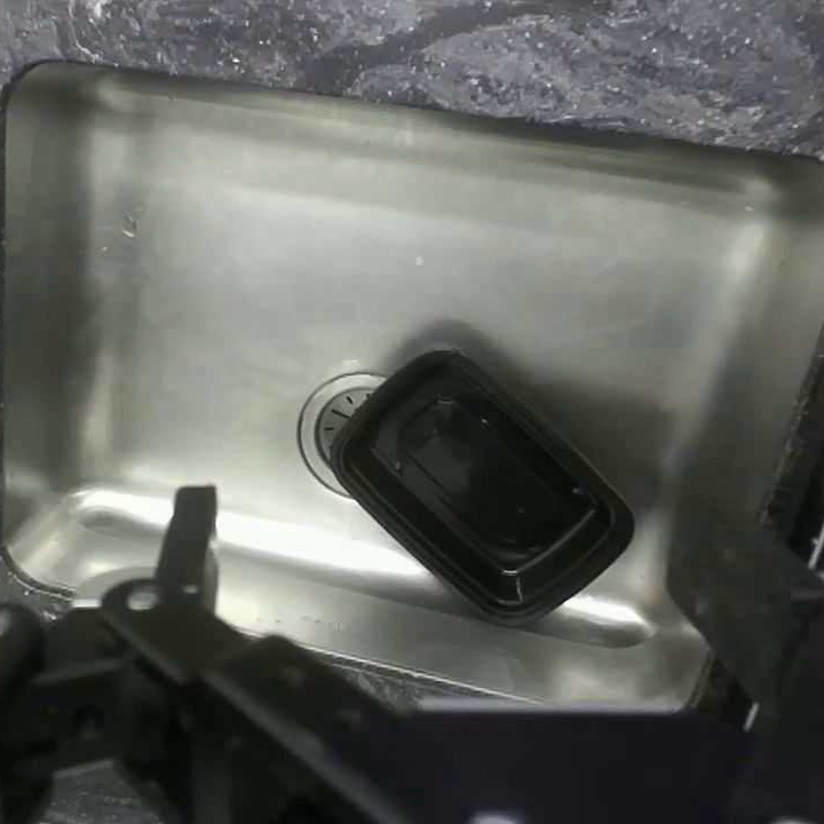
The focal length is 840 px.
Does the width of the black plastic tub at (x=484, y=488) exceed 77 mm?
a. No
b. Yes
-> b
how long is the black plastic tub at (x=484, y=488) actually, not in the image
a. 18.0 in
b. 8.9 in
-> b
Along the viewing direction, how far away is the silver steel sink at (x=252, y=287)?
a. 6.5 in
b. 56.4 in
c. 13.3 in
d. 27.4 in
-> d
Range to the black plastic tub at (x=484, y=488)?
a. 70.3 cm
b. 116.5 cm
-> a
